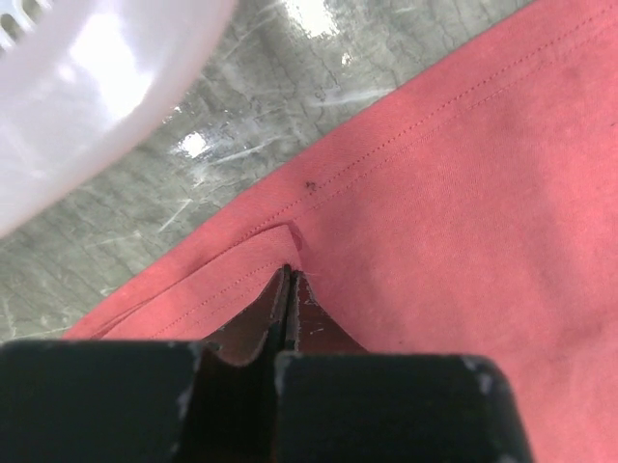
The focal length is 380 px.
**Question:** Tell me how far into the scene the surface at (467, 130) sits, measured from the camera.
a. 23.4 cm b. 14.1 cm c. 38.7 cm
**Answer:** b

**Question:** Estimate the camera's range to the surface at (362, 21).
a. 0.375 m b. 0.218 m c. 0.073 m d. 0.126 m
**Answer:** d

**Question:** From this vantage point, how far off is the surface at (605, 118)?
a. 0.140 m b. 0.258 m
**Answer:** a

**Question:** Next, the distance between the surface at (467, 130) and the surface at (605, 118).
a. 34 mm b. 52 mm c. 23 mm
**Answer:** b

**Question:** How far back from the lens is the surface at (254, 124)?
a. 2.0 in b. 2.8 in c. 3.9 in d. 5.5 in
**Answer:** d

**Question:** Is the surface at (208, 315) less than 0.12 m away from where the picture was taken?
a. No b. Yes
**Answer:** a

